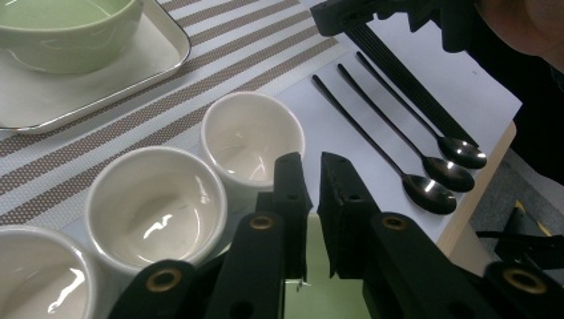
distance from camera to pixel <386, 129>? approx. 301 millimeters
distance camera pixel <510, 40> approx. 228 millimeters
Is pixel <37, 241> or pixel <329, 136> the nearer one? pixel <37, 241>
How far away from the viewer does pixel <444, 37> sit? approx. 251 millimeters
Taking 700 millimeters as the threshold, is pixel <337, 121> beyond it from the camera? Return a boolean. false
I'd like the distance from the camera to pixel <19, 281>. approx. 148 millimeters
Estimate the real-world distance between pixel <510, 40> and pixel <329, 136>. approx. 161 millimeters
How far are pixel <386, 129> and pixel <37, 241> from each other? approx. 285 millimeters
